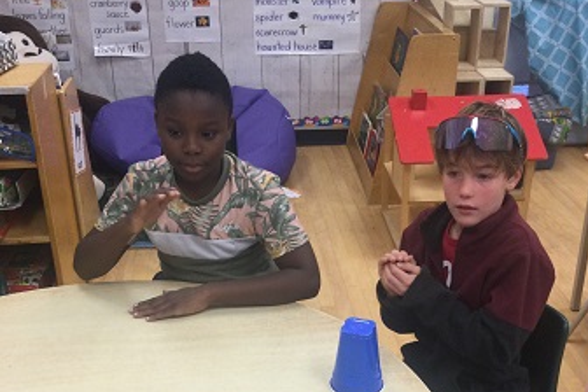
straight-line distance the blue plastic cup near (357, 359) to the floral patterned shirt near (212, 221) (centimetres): 55.6
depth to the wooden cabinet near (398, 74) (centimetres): 416.0
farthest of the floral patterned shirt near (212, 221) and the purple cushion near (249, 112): purple cushion
